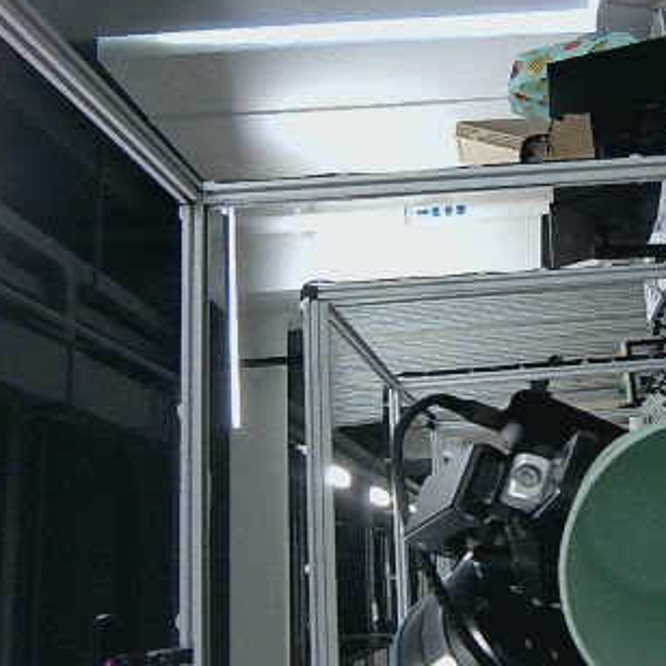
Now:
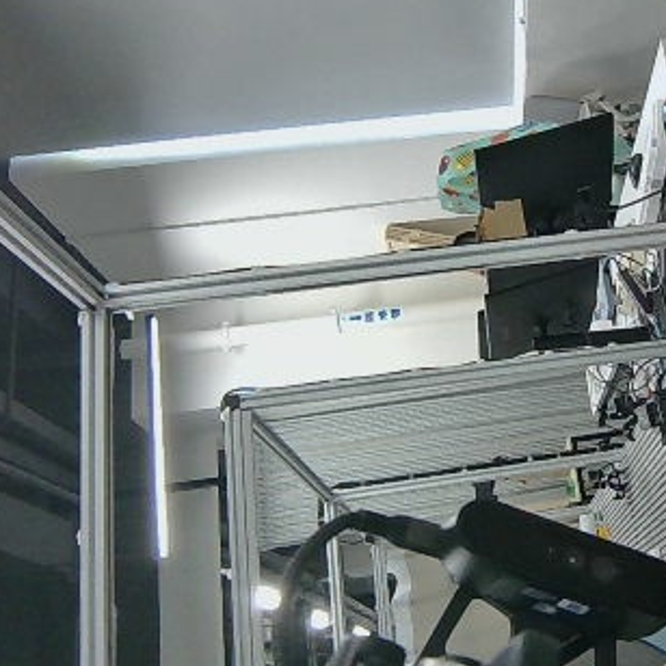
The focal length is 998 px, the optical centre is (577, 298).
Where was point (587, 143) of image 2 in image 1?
[656, 62]
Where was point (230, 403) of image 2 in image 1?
[308, 293]
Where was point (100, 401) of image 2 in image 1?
[198, 289]
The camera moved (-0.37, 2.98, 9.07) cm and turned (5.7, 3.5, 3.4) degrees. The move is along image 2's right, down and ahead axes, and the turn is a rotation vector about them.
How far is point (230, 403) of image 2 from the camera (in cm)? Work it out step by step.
Match in image 1: (308, 293)
Lens distortion: small
Corrected for the turn = (308, 293) rotated by (-5.7, -3.5, -3.4) degrees = (243, 412)
Shift in x = 243 − 230 = 13 px
Pixels from centre = 243 − 577 = -334 px
Depth = (focal length × move right − pixels from centre × move ahead) ÷ shift = (998 × (-0.37) − (-334) × 9.07) ÷ 13 = (-369.26 − (-3029.38)) ÷ 13 = 2660.12 ÷ 13 = 204.6 cm
